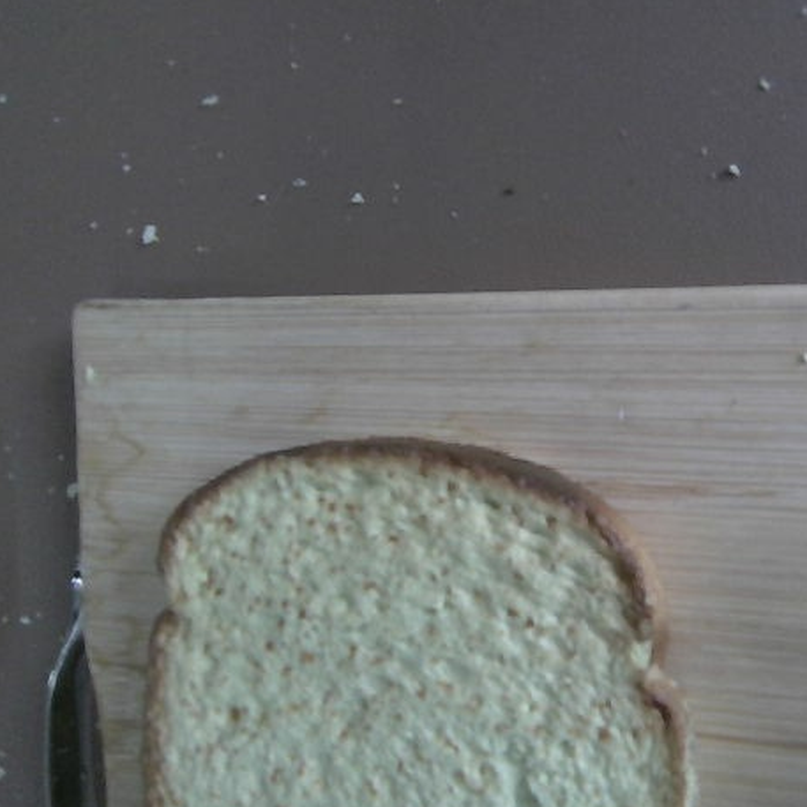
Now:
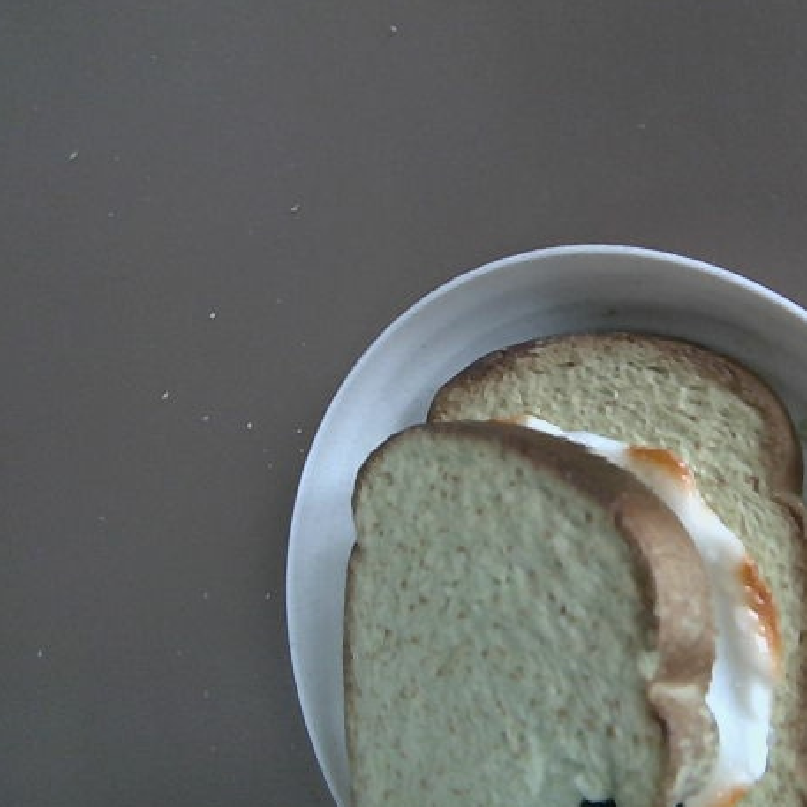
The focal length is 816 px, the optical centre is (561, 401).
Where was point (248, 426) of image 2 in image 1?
out of view
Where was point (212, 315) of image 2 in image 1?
out of view
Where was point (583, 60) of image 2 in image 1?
out of view
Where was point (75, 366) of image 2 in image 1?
out of view
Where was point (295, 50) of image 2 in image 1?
out of view
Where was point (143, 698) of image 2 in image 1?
out of view
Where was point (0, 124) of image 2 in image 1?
out of view
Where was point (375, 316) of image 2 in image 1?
out of view
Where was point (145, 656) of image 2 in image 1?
out of view
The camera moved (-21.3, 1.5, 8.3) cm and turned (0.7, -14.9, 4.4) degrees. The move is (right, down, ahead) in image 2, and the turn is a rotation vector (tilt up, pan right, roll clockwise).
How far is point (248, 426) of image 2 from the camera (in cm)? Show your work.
In image 1: out of view, so can't triangulate
Depth ≈ 30.1 cm
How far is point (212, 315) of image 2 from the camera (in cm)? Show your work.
In image 1: out of view, so can't triangulate
Depth ≈ 30.7 cm
